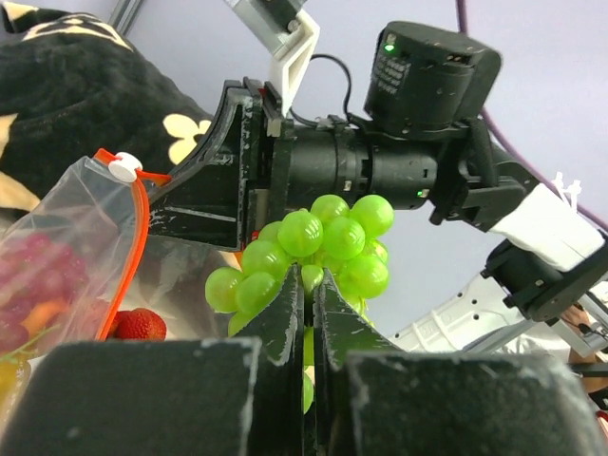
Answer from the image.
[request] Can you tell how far the green grapes at (318, 249) is from the camera? Roughly is fine. Tell me briefly.
[reply] Maybe 15 cm.
[request] Can you tell how far the spot at (199, 281) is from the camera? Roughly is fine. Tell me briefly.
[reply] Maybe 50 cm.
[request] Can you tell how far the spot at (89, 99) is from the camera? Roughly is fine. Tell me briefly.
[reply] Maybe 43 cm.
[request] Can you tell how far the spot at (199, 189) is from the camera? Roughly is fine. Tell me briefly.
[reply] Maybe 23 cm.
[request] Can you tell how far the spot at (76, 49) is from the camera? Roughly is fine. Tell me briefly.
[reply] Maybe 46 cm.
[request] Can you tell how far the spot at (432, 88) is from the camera? Roughly is fine. Tell me briefly.
[reply] Maybe 20 cm.
